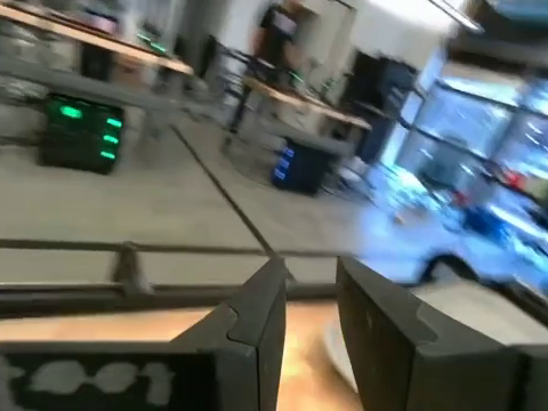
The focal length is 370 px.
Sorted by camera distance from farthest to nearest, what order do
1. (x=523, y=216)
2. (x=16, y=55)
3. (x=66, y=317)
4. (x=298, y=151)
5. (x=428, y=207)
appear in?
(x=428, y=207) > (x=523, y=216) > (x=298, y=151) > (x=16, y=55) > (x=66, y=317)

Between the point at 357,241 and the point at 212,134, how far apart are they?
253.2cm

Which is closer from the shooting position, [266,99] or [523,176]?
[266,99]

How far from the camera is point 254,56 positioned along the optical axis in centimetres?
380.5

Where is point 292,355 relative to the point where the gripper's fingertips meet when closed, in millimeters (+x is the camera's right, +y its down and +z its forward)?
(7, 131, 260)

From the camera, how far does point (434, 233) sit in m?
4.269

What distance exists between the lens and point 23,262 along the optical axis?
5.294ft

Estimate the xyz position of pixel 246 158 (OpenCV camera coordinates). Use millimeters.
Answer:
(-292, -497, 3902)

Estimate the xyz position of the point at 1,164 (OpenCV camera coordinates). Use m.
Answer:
(-1.684, -0.251, 2.300)

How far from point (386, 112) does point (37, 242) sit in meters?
3.743

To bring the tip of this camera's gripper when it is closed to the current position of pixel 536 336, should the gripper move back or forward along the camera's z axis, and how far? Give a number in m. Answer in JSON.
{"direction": "forward", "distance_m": 0.487}

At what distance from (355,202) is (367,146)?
0.890m

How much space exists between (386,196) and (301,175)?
171.4 cm

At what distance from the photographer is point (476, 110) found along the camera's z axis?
4.911m

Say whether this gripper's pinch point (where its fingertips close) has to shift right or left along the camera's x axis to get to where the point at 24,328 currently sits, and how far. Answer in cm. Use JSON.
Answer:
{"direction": "left", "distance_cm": 21.1}

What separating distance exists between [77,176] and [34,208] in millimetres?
542

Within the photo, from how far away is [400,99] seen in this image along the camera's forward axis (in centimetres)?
438.4

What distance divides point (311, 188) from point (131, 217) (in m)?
2.060

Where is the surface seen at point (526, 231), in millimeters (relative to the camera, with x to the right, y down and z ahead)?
(3078, 312, 4398)

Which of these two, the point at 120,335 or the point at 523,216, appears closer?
the point at 120,335

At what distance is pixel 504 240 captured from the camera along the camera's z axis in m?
4.571

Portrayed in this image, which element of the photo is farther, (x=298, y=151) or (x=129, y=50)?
(x=298, y=151)

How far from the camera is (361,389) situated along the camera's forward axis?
0.273 feet

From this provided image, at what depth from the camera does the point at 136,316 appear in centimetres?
34.5

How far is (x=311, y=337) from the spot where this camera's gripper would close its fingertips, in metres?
0.323

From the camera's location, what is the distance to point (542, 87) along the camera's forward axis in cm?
440.7

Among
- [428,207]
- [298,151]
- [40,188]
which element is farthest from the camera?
[428,207]
